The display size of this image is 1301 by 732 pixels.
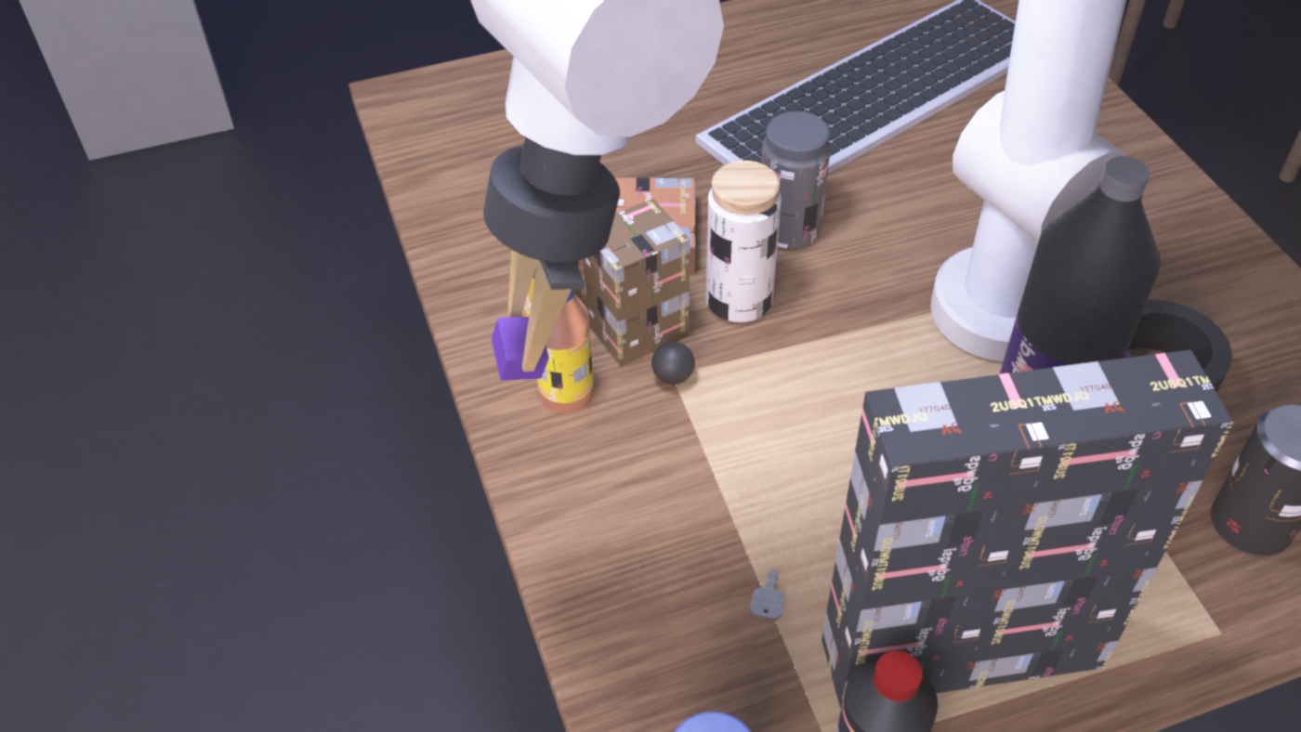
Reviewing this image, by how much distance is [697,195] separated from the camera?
1.35m

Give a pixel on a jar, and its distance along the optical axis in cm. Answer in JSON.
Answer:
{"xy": [742, 241], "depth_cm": 113.7}

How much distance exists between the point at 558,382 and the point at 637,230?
150mm

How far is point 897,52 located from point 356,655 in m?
1.12

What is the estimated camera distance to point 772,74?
148.5 centimetres

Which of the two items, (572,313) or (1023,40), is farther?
(572,313)

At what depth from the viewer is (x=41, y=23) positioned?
2364 millimetres

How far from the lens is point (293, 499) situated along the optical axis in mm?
2036

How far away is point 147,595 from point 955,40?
1.40m

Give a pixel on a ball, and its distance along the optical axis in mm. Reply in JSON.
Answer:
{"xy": [673, 362], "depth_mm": 1142}

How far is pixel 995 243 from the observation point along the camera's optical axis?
1.12m

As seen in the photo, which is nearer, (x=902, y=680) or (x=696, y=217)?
(x=902, y=680)

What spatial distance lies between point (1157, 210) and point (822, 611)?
2.006 ft

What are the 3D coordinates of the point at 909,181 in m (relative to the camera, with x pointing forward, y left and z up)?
(1.357, -0.275, 0.196)

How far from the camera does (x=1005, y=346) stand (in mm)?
1164

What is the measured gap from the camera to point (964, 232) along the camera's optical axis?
1303 millimetres

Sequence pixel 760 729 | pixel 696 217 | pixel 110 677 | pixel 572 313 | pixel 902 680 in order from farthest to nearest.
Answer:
pixel 110 677
pixel 696 217
pixel 572 313
pixel 760 729
pixel 902 680

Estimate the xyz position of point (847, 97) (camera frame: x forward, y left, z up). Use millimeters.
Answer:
(1427, -220, 301)

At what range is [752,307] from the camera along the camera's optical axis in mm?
1203
